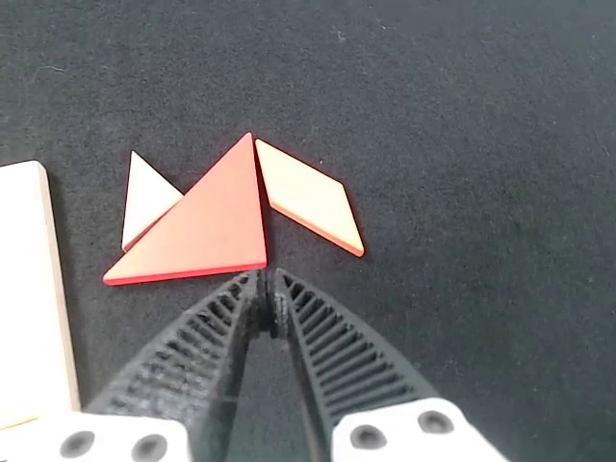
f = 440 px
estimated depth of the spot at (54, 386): 17 cm
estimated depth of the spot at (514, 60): 25 cm
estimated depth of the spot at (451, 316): 19 cm
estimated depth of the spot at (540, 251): 21 cm
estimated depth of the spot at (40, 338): 18 cm
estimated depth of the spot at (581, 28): 26 cm
